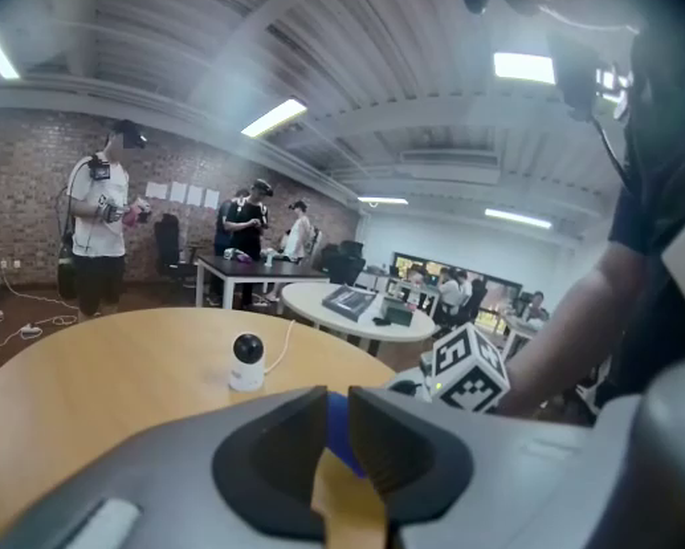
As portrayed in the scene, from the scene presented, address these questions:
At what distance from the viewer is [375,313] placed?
1.072 meters

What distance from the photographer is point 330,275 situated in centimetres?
227.2

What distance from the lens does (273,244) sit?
3827 millimetres

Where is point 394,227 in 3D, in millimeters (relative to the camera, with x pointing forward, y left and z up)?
(5264, -1387, 1274)

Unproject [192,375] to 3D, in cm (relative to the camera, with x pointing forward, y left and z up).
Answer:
(31.3, 30.6, -20.3)

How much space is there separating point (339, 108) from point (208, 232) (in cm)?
263.5

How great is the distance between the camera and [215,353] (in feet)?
1.348

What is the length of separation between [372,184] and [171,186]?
13.608ft

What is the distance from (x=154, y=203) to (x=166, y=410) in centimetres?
321.7

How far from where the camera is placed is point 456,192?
12.825 ft

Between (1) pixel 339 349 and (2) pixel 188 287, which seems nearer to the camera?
(1) pixel 339 349

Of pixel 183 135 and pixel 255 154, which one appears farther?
pixel 255 154

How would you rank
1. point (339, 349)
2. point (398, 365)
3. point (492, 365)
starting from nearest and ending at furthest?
point (492, 365), point (339, 349), point (398, 365)

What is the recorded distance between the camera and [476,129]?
1.909m

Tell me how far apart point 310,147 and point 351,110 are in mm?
1387

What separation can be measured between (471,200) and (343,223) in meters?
3.249

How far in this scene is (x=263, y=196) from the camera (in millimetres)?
2013

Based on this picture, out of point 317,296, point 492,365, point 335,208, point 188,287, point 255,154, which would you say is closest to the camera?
point 492,365

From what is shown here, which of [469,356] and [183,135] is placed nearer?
[469,356]

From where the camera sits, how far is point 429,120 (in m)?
1.775

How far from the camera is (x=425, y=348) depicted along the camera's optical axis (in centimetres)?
273.4

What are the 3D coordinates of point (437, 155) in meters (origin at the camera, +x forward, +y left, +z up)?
(2.441, -1.317, 1.650)

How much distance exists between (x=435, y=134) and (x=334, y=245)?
353.9cm
